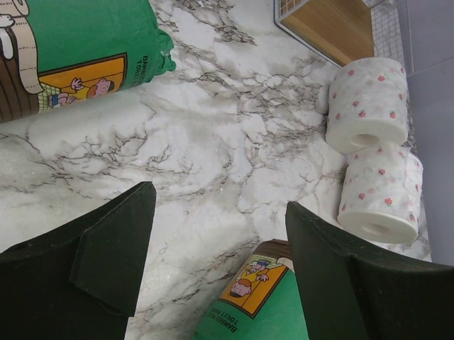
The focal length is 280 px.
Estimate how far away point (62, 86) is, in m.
0.17
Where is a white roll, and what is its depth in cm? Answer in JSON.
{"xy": [367, 90], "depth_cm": 39.6}
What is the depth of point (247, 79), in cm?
36.4
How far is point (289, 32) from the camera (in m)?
0.43
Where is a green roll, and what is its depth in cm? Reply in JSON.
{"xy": [69, 52], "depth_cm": 15.6}
